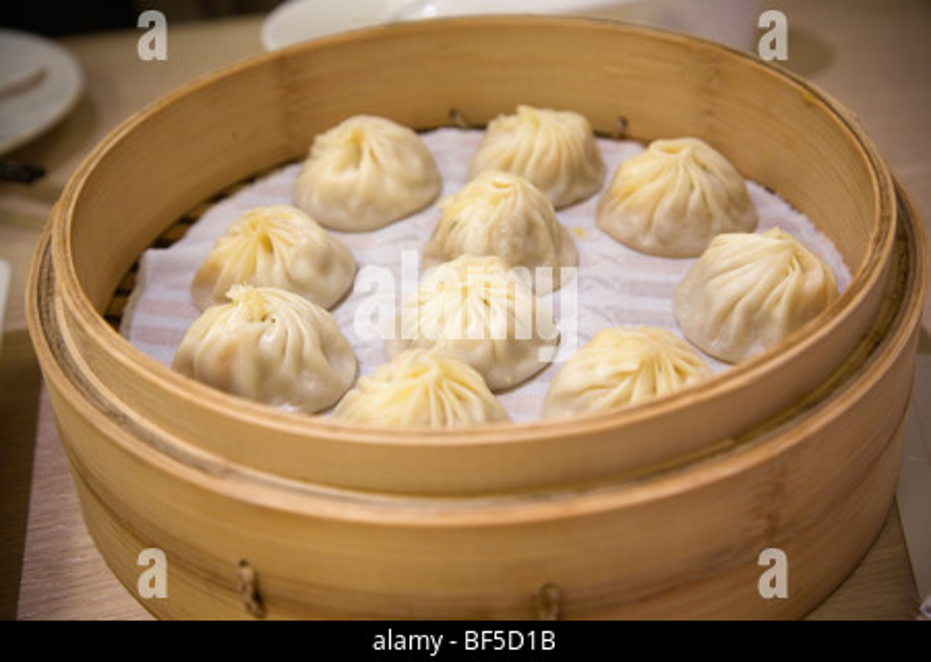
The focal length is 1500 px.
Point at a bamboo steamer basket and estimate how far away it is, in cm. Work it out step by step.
Location: (489, 483)
Opposite edges: (42, 365), (911, 358)
Apparent span = √((911 − 42)² + (365 − 358)²) = 869 px
Actual span ≈ 21.4 cm
Distance from the camera = focal length × actual span / apparent span = 1500 × 21.4 / 869 = 36.9 cm
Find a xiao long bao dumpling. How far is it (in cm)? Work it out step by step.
Location: (269, 350)
Opposite edges: (185, 334), (356, 367)
Apparent span = √((356 − 185)² + (367 − 334)²) = 174 px
Actual span ≈ 5.0 cm
Distance from the camera = focal length × actual span / apparent span = 1500 × 5.0 / 174 = 43.1 cm
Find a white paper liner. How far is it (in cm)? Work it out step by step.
Location: (400, 247)
Opposite edges: (139, 278), (841, 259)
Apparent span = √((841 − 139)² + (278 − 259)²) = 702 px
Actual span ≈ 22.1 cm
Distance from the camera = focal length × actual span / apparent span = 1500 × 22.1 / 702 = 47.2 cm
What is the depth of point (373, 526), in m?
0.345
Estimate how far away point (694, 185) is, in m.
0.476
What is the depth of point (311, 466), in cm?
35.1
